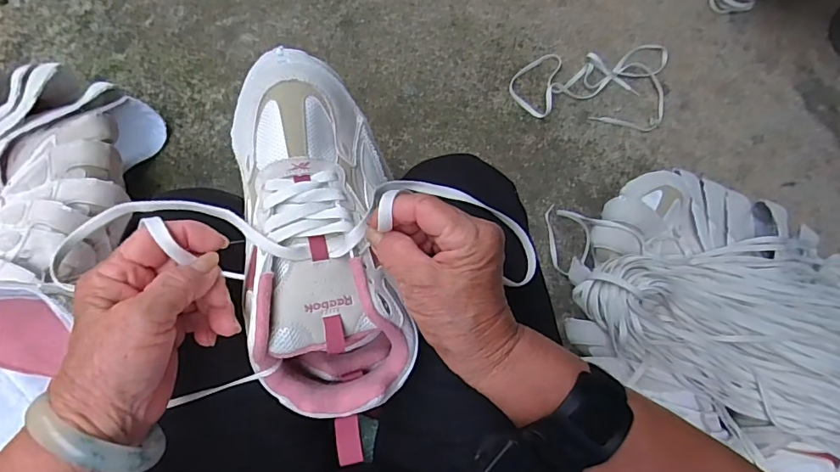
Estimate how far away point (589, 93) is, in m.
0.823
